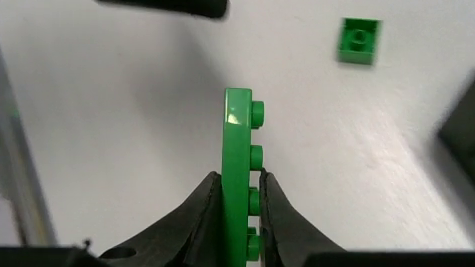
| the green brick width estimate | 0.030 m |
